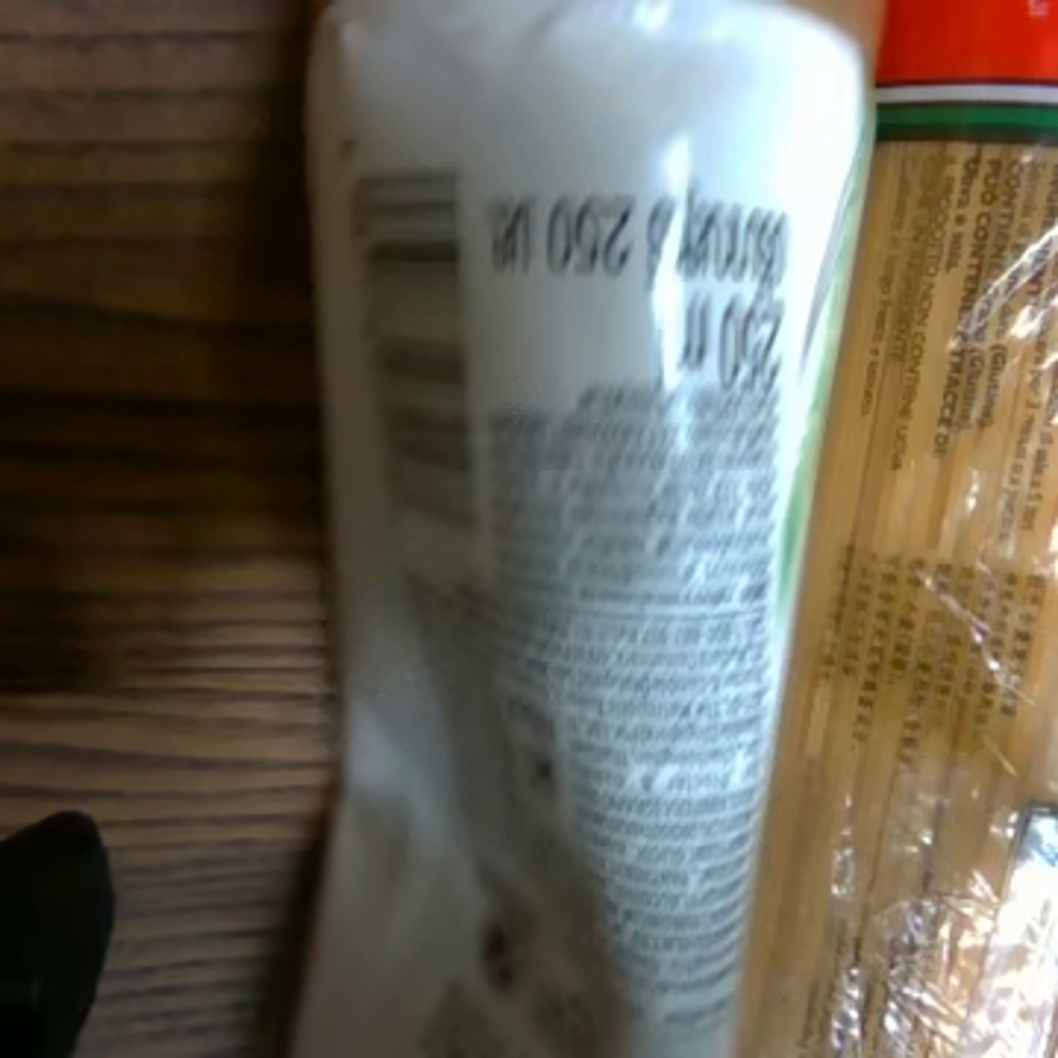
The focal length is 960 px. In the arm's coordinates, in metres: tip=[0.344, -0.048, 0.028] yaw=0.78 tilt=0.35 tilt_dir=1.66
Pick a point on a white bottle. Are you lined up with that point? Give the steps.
White bottle: at (589, 163)
Where the gripper would land: (589, 867)
Offset right in the picture ~ -0.004 m
Offset up in the picture ~ 0.064 m
Picture right, in the arm's axes = (cos(yaw), sin(yaw)) = (cos(0.78), sin(0.78)) = (0.711, 0.703)
Picture up, in the arm's axes = (-sin(yaw), cos(yaw)) = (-0.703, 0.711)
Move = offset right * picture right + offset up * picture up = -0.004 * (0.711, 0.703) + 0.064 * (-0.703, 0.711) = (-0.048, 0.043) m
New position = tip + move = (0.344, -0.048) + (-0.048, 0.043) = (0.296, -0.005) m
Distance to move = sqrt((-0.048)**2 + 0.043**2) = 0.064 m
Lined up (within 0.02 m)? 0.064 >= 0.02, so no
